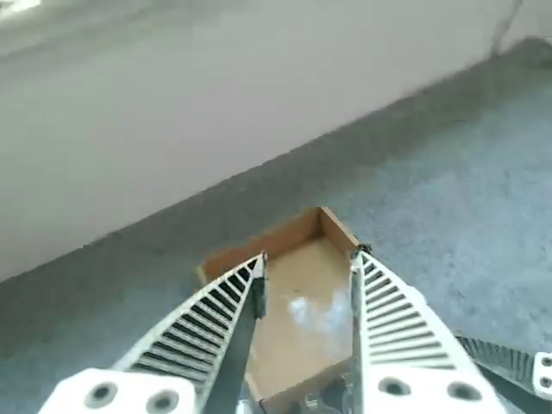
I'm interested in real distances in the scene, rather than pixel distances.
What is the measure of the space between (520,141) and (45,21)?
21.23 inches

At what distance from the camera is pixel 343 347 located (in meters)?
0.355

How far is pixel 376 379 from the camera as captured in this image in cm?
7.5

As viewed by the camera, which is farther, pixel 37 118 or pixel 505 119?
pixel 505 119

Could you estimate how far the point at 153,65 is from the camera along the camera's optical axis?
41.0 centimetres

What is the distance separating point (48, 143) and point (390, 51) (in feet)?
1.454

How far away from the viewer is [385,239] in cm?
43.1

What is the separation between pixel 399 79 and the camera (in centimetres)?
58.2

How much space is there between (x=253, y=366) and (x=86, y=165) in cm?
28.6

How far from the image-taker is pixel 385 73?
1.848 feet

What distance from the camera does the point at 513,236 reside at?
407 millimetres

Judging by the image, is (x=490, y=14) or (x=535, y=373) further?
(x=490, y=14)

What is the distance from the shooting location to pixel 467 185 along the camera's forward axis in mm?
465

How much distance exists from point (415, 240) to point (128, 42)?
35.8cm

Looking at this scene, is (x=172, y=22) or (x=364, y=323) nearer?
(x=364, y=323)

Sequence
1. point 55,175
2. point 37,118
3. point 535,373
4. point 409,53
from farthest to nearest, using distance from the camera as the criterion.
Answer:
1. point 409,53
2. point 55,175
3. point 37,118
4. point 535,373

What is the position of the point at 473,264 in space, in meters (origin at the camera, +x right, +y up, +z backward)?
(0.199, -0.058, -0.393)

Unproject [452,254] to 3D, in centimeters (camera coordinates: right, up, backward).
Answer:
(18.2, -4.9, -40.5)

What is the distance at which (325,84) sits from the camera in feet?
1.723

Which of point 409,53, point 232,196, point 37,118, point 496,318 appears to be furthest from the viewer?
point 409,53

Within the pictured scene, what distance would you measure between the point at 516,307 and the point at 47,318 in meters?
0.479

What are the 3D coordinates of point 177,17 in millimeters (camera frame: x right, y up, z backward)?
(-98, 188, -390)

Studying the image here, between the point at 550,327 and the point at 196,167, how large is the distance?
0.414 metres
